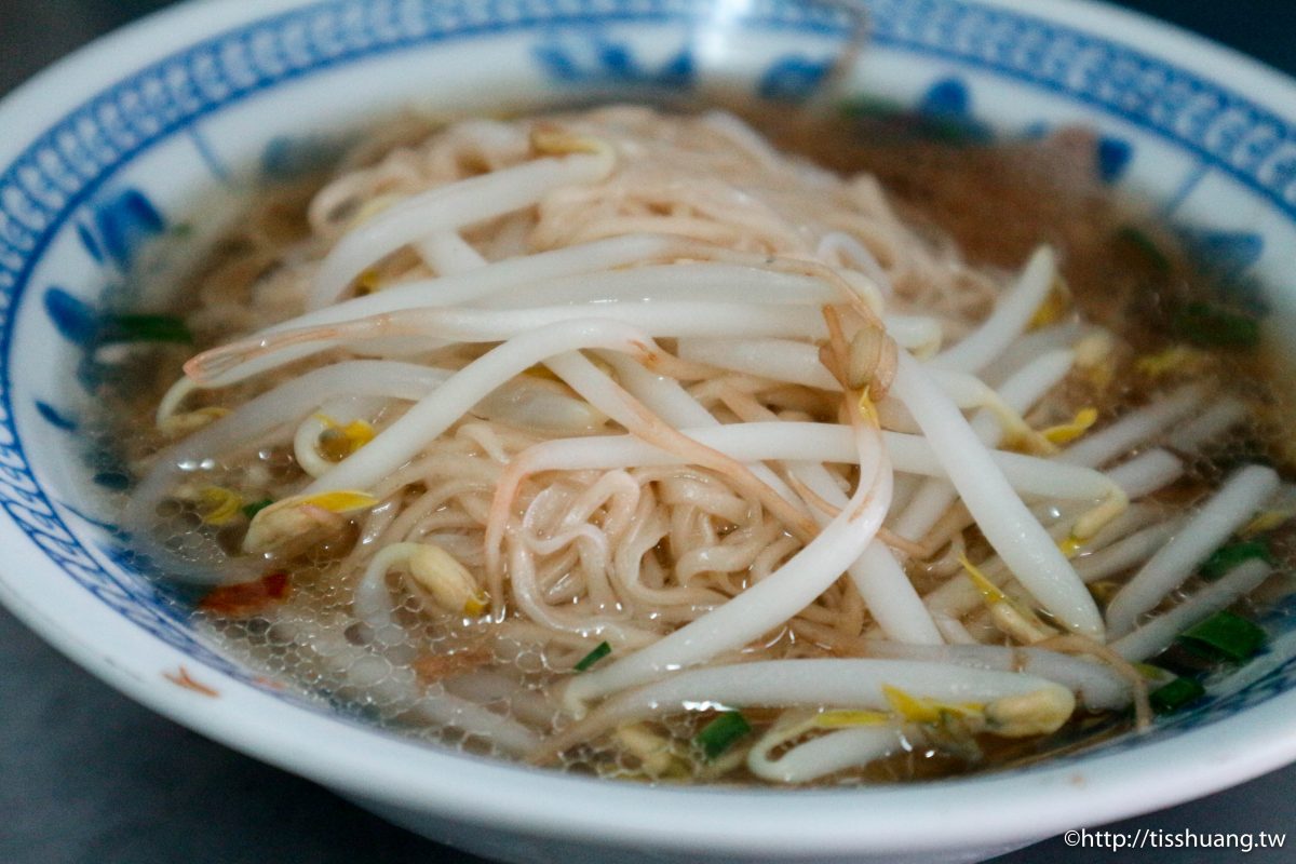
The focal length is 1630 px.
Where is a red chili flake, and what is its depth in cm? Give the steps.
Location: (246, 596)
Edges: (199, 608), (287, 583)
Size in pixels = √((287 - 199)² + (608 - 583)²) = 91 px
Physical size ≈ 1.0 cm
Depth = focal length × physical size / size in pixels = 1630 × 1.0 / 91 = 17.9 cm
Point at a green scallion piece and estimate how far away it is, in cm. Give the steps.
Location: (145, 329)
Edges: (103, 328), (192, 333)
Size in pixels = √((192 - 103)² + (333 - 328)²) = 89 px
Physical size ≈ 1.1 cm
Depth = focal length × physical size / size in pixels = 1630 × 1.1 / 89 = 20.1 cm
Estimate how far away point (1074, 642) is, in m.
0.173
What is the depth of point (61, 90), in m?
0.207
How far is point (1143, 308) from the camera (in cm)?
23.4
